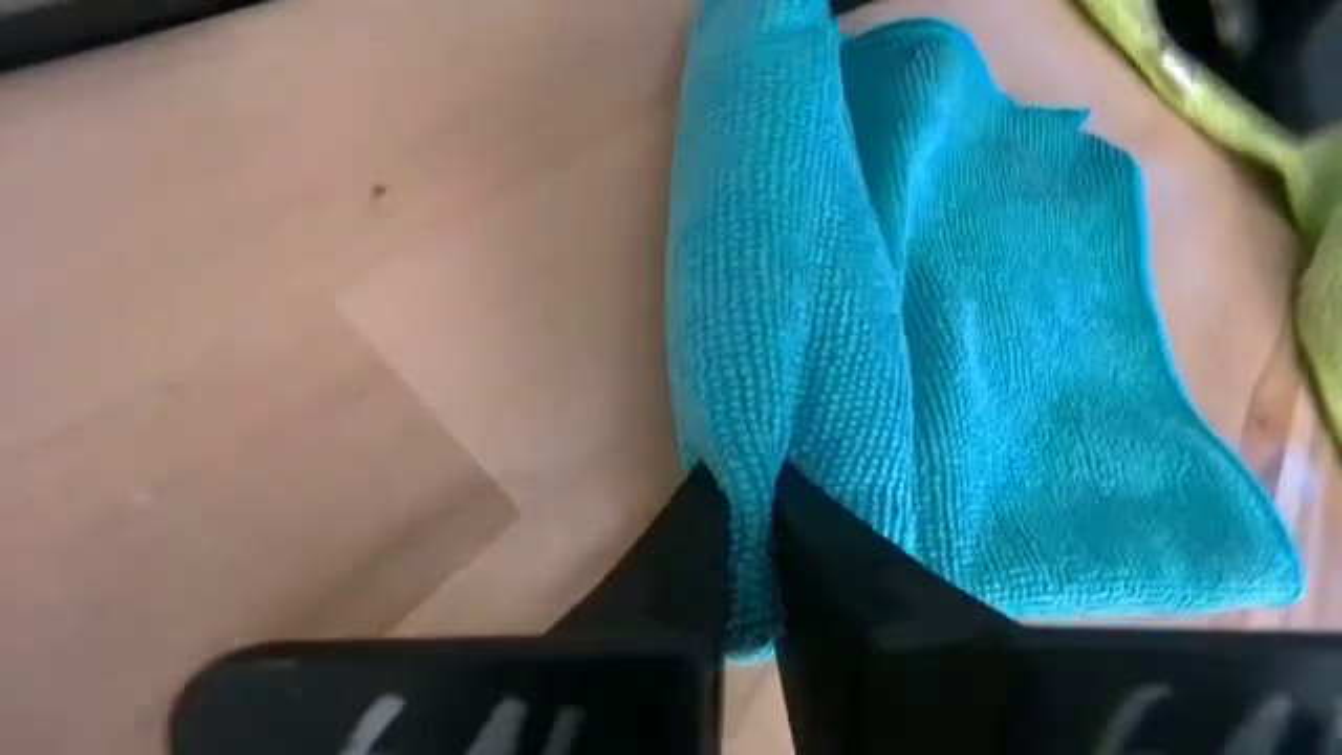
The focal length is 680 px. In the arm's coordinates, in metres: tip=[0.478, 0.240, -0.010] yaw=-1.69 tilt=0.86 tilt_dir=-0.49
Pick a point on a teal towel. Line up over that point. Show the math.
Teal towel: pixel (957, 334)
Where the gripper would land: (727, 501)
Error right in the picture ≈ 0.058 m
Error up in the picture ≈ 0.043 m
Picture right, in the arm's axes = (cos(yaw), sin(yaw)) = (cos(-1.69), sin(-1.69)) = (-0.119, -0.993)
Picture up, in the arm's axes = (-sin(yaw), cos(yaw)) = (0.993, -0.119)
Move = error right × picture right + error up × picture up = 0.058 × (-0.119, -0.993) + 0.043 × (0.993, -0.119) = (0.036, -0.063) m
Target = tip + move = (0.478, 0.240) + (0.036, -0.063) = (0.514, 0.177) m
Distance to move = √(0.036² + (-0.063)²) = 0.073 m
Lined up before the move (within 0.02 m)? 0.073 ≥ 0.02, so no
